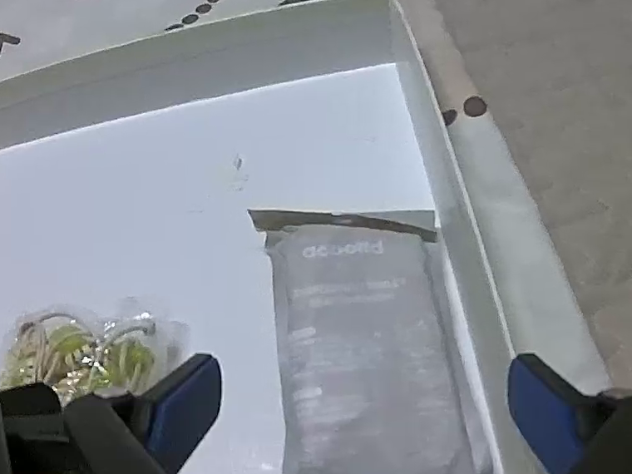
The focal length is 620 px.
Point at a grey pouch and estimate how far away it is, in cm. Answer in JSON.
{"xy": [382, 427], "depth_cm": 20.9}
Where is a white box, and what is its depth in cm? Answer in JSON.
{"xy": [100, 180], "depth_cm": 32.2}
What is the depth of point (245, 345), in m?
0.255
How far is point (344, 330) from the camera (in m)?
0.229
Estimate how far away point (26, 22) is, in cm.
42.0
